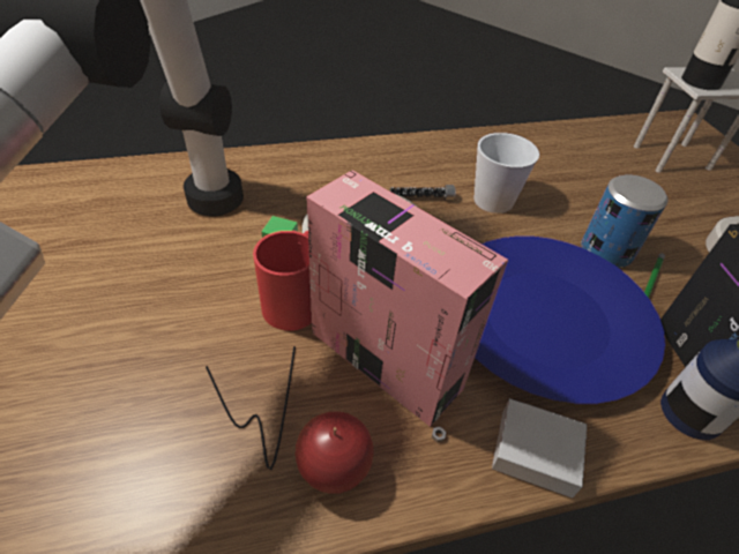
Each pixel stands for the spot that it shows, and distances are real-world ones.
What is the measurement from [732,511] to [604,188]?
102.4cm

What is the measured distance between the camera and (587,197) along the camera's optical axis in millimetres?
835

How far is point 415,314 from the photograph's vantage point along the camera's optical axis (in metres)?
0.452

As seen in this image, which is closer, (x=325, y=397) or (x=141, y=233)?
(x=325, y=397)

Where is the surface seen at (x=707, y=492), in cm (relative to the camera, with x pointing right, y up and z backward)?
(87.8, -56.0, -134.8)

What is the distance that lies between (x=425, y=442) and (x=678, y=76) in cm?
72.2

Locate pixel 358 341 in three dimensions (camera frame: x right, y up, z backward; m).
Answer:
(-0.012, -0.068, -0.549)

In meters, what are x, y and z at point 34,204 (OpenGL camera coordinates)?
(-0.485, 0.104, -0.750)

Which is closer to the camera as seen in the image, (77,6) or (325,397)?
(77,6)

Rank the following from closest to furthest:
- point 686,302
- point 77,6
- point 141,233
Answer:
1. point 77,6
2. point 686,302
3. point 141,233

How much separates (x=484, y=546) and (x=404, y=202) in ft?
3.484

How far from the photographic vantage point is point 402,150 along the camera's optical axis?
90.1 cm

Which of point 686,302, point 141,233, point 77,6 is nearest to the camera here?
point 77,6

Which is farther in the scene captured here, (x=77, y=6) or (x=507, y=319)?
(x=507, y=319)

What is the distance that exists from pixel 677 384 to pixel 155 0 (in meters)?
0.675

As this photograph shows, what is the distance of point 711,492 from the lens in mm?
1349

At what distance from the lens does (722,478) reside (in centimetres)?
137.6

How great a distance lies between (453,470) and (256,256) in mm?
305

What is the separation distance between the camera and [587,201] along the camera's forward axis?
2.718 feet

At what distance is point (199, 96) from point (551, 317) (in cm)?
51.4

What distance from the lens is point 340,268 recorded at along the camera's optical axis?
1.630 feet

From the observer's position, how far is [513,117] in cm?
264.8

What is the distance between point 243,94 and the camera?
8.729 ft
